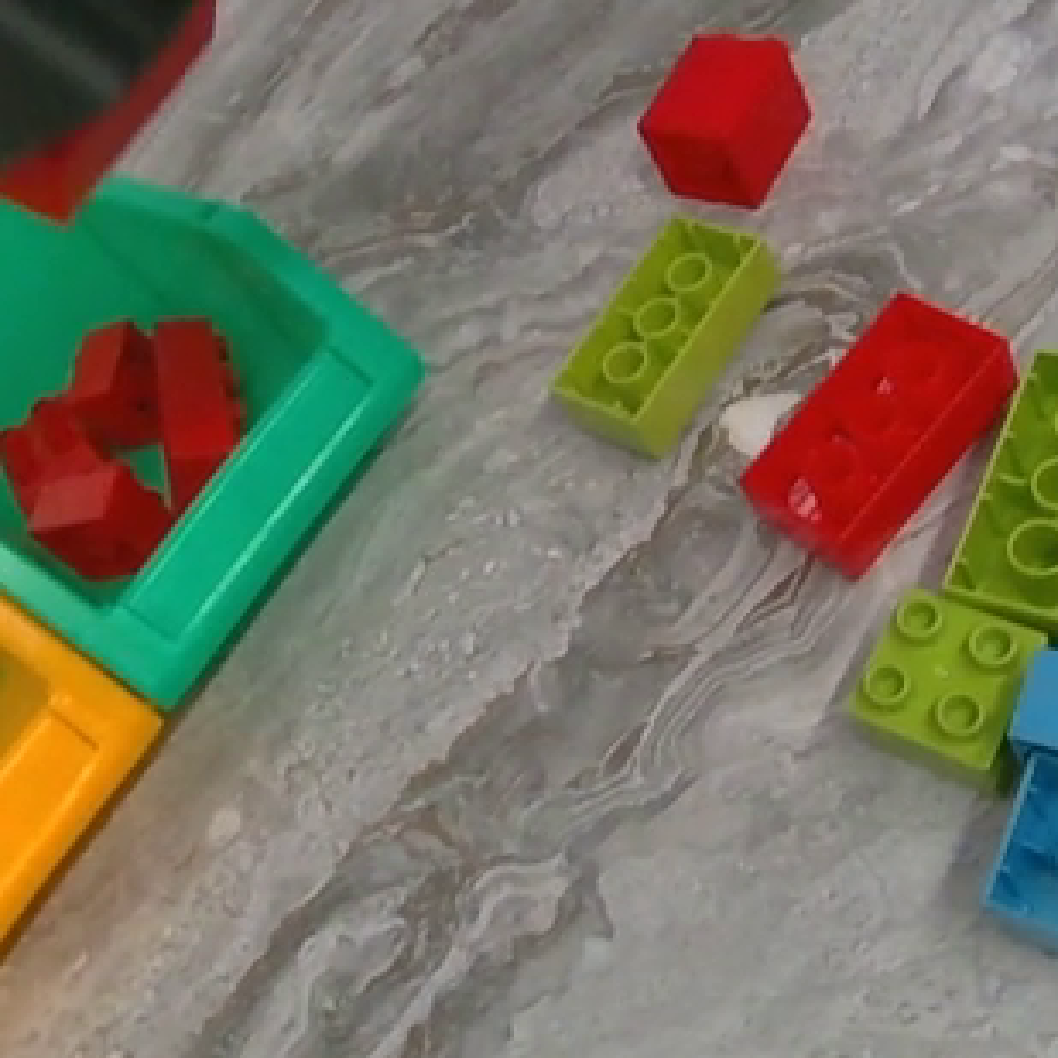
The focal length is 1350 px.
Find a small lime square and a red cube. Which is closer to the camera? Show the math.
Small lime square: at (946, 686), depth ≈ 27.6 cm
Red cube: at (724, 111), depth ≈ 38.3 cm
Comparison: 27.6 < 38.3
Closer: small lime square
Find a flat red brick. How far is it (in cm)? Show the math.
Position in the image: (878, 429)
Edge pixels: (786, 536), (970, 323)
Size in pixels = sqrt((970 - 786)^2 + (536 - 323)^2) = 281 px
Actual size ≈ 6.7 cm
Distance from the camera = focal length * actual size / size in pixels = 1350 * 6.7 / 281 = 32.2 cm
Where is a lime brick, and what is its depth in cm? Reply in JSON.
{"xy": [665, 337], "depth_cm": 35.9}
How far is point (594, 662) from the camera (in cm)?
33.9
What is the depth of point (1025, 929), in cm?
24.8
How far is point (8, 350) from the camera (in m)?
0.47
